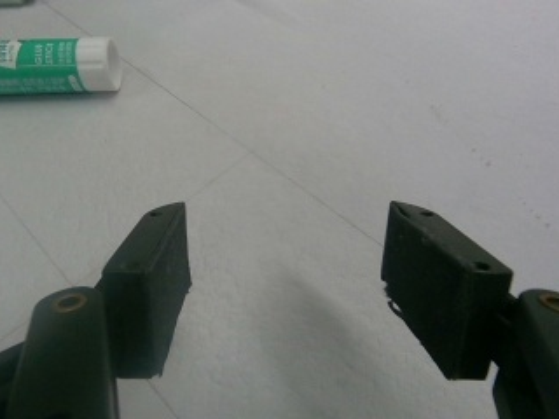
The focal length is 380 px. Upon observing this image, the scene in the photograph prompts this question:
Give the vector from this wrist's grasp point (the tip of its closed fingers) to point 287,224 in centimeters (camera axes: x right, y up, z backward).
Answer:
(0.2, 0.3, -4.0)

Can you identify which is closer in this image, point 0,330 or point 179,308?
point 179,308

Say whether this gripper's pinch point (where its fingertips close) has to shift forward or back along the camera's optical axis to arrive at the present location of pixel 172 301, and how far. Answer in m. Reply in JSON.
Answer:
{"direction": "back", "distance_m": 0.027}

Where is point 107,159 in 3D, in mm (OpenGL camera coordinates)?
(-77, 22, -164)

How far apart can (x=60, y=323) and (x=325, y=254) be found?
10.2 centimetres

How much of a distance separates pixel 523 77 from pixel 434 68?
0.160ft

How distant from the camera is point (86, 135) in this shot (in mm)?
171

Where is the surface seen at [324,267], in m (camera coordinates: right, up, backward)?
(0.016, -0.022, -0.143)

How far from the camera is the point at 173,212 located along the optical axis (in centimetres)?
9.4

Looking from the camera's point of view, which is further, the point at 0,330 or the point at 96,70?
the point at 96,70

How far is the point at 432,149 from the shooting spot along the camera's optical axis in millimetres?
183

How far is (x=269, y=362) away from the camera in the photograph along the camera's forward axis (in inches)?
4.80

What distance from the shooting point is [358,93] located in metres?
0.202

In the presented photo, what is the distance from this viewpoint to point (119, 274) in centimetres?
6.7

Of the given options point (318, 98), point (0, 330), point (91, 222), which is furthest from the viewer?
point (318, 98)

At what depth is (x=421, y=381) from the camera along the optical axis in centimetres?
12.3

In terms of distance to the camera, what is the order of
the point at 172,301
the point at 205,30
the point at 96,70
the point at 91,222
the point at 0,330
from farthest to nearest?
1. the point at 205,30
2. the point at 96,70
3. the point at 91,222
4. the point at 0,330
5. the point at 172,301

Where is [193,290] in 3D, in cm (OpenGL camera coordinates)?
(-3.1, -2.9, -13.3)

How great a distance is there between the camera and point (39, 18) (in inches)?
8.84

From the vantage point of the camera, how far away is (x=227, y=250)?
0.143m

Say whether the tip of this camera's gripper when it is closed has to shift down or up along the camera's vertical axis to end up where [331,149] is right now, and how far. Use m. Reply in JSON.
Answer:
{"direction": "up", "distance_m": 0.036}

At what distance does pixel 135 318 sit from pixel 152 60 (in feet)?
0.585

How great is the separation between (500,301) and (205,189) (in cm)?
11.6

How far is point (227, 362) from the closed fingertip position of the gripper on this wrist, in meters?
0.045

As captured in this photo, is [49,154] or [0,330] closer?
[0,330]

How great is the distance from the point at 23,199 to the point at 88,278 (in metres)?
0.049

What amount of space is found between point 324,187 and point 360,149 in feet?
0.098
